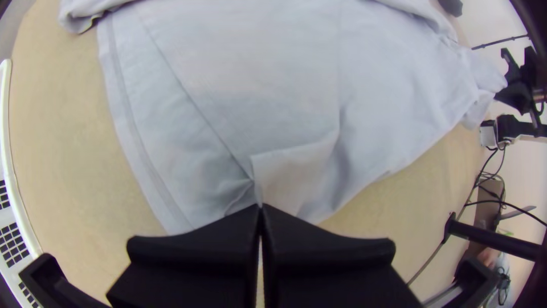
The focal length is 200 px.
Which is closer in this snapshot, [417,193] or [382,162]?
[382,162]

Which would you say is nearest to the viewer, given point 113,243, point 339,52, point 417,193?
point 113,243

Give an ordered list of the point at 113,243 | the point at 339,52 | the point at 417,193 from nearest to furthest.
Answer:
1. the point at 113,243
2. the point at 339,52
3. the point at 417,193

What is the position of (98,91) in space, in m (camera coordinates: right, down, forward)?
(-0.141, -0.058, 0.121)

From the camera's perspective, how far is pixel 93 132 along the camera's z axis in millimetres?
122

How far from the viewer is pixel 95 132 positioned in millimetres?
123

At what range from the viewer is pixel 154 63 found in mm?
132

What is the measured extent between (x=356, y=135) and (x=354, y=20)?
0.471 feet

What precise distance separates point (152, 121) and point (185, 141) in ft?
0.10

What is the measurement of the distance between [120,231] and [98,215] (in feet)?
0.09

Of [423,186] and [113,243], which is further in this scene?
[423,186]

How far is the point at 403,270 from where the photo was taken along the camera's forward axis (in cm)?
20.1

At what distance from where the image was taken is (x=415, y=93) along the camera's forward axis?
0.18m

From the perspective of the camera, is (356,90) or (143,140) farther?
(356,90)

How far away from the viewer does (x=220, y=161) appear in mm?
146

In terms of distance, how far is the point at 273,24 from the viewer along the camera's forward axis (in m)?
0.15

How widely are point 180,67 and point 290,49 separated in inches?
3.76

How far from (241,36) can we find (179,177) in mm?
127

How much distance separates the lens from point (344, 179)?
0.475 ft

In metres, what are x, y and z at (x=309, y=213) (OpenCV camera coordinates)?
(0.037, 0.042, 0.140)

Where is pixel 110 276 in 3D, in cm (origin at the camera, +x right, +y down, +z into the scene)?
(-14.9, 11.8, 12.5)

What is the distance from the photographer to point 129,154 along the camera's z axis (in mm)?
131
